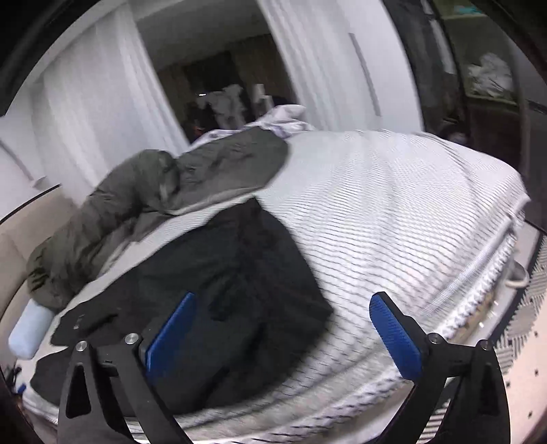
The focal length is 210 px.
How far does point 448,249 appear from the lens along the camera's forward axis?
18.6cm

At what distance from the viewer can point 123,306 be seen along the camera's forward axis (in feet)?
0.938

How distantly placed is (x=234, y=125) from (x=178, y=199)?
11.293ft

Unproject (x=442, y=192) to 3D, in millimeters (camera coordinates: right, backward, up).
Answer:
(258, -260, 66)

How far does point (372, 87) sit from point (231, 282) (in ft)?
6.604

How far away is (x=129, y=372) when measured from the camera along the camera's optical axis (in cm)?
4.2

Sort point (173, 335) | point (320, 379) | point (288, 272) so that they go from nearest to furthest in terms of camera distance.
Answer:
point (173, 335), point (320, 379), point (288, 272)

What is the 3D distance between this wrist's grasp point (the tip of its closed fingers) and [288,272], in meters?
0.106

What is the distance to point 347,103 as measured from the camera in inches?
67.59

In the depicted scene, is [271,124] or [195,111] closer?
[271,124]

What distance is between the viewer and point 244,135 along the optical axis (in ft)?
3.415

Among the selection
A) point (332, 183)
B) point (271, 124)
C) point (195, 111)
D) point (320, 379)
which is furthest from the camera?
point (195, 111)

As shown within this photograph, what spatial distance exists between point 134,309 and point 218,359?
22.4 cm

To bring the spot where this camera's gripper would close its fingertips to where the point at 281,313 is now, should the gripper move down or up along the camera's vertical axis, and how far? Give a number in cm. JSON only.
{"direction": "down", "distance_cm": 4.0}

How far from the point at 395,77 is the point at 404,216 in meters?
1.712

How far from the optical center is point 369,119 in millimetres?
1693

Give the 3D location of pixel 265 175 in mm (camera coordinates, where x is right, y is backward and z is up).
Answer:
(-50, -647, 182)

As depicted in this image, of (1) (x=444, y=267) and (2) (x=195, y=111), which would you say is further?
(2) (x=195, y=111)

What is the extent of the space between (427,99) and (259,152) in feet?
4.932

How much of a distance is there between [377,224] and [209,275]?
244 millimetres

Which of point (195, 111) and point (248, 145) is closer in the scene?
point (248, 145)

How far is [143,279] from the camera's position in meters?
0.348

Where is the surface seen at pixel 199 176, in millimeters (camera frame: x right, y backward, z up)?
(-365, -857, 249)

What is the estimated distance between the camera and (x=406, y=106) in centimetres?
128.8

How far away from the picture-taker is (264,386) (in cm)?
14.8

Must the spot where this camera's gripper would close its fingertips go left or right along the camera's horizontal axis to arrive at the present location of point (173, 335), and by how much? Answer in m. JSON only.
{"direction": "left", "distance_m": 0.049}

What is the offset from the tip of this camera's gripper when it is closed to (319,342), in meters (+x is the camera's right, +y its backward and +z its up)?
(0.034, -0.045, -0.065)
